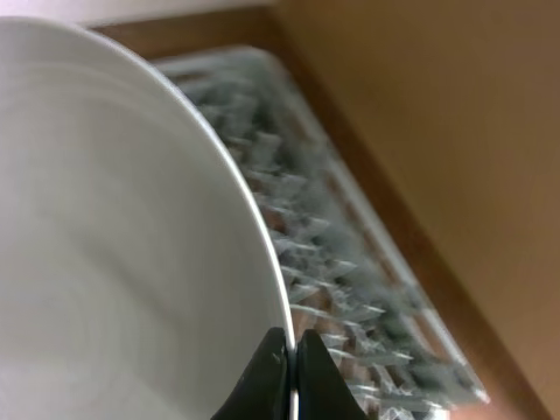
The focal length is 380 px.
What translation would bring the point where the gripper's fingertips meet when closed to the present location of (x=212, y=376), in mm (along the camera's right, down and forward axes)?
(-21, 15, 18)

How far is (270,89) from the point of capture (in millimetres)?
463

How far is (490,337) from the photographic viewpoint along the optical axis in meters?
0.532

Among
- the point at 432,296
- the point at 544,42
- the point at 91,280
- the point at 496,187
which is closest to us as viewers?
the point at 91,280

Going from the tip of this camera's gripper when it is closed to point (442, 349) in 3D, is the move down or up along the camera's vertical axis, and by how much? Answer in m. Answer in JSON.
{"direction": "down", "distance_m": 0.113}

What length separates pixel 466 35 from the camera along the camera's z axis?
0.415 m

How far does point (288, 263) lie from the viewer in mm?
439

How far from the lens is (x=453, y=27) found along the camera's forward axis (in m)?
0.423

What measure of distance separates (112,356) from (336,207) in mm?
345

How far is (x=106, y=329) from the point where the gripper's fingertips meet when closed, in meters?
0.062

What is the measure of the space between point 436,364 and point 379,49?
0.396 metres

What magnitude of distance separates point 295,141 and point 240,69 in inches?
4.34

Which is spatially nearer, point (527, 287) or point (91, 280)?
point (91, 280)

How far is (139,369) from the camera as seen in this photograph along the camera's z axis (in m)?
0.120

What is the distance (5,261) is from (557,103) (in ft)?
1.516

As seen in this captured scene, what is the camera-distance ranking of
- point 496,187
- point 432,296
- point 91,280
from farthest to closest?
point 432,296 → point 496,187 → point 91,280

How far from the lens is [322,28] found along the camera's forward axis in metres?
0.559

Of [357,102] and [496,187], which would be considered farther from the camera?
[357,102]

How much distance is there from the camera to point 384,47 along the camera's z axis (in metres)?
0.497

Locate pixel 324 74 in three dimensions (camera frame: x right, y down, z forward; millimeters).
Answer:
(70, -211, 586)

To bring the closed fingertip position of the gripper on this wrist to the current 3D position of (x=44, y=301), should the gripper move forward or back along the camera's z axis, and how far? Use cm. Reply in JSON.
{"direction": "forward", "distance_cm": 2.6}

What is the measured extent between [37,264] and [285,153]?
0.373 meters

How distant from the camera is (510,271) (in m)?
0.480

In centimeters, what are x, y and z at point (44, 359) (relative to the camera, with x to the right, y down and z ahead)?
(-7.7, 4.9, 12.3)

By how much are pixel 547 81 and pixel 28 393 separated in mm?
470

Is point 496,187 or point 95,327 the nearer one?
point 95,327

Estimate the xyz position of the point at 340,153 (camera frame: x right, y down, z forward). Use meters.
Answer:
(0.088, -0.082, 0.551)
